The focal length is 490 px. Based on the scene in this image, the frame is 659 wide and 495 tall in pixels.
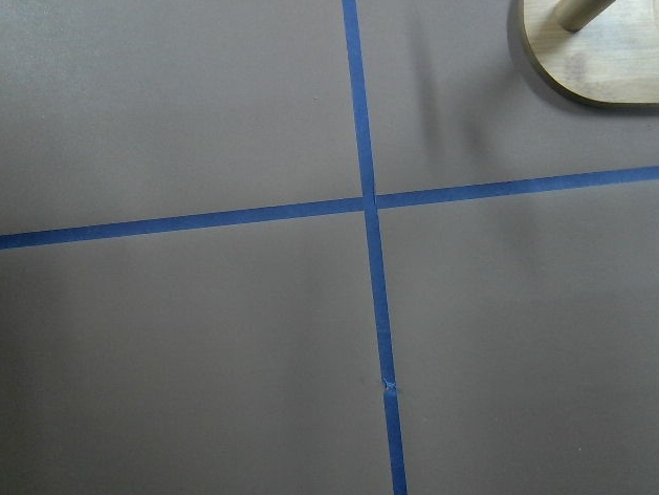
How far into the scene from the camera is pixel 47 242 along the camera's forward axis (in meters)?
0.351

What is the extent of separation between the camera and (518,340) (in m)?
0.352

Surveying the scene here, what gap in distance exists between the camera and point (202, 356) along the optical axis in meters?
0.352

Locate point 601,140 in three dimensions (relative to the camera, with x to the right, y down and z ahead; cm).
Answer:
(19.6, -7.7, 35.0)

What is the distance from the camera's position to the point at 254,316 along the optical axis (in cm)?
35.2

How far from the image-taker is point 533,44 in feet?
1.116

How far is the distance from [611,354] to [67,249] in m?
0.401

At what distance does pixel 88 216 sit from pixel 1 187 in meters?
0.066

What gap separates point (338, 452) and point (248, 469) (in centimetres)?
6.7

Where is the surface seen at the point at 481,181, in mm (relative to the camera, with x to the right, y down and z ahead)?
(109, -47, 351)

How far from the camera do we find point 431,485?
0.353 metres

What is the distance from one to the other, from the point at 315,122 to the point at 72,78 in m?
0.177

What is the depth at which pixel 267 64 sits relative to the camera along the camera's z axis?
34.9cm

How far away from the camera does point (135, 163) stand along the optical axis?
0.350 metres

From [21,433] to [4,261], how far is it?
0.412 feet

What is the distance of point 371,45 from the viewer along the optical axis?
13.76 inches

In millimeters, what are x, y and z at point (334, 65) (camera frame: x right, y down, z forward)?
(4, -130, 350)

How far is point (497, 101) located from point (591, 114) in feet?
0.225
